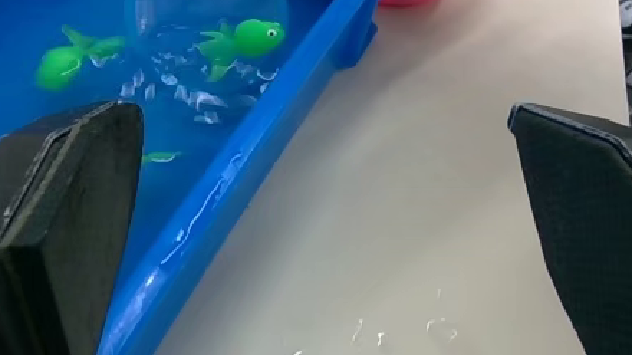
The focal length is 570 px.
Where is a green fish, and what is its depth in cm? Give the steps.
Location: (257, 36)
Edge pixels: (207, 57), (275, 23)
Span in the image = sqrt((275 - 207)^2 + (57 - 23)^2) = 76 px
Physical span ≈ 3.5 cm
Distance from the camera = focal length * physical span / span in the image = 570 * 3.5 / 76 = 26.2 cm
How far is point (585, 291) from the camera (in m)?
0.076
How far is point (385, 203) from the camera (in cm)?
25.9
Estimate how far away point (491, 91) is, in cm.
32.0
